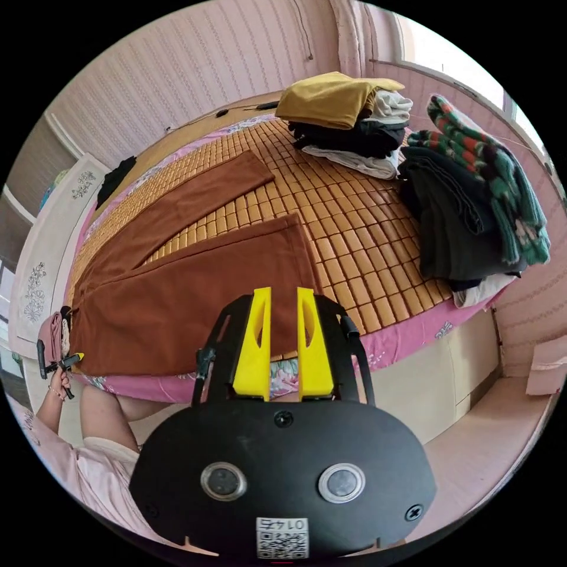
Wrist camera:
lens-to-spot at pixel <139, 244> distance:
345 mm
lens-to-spot at pixel <248, 179> distance:
331 mm
lens-to-spot at pixel <200, 168> distance:
414 mm
lens-to-spot at pixel <302, 243> distance:
244 mm
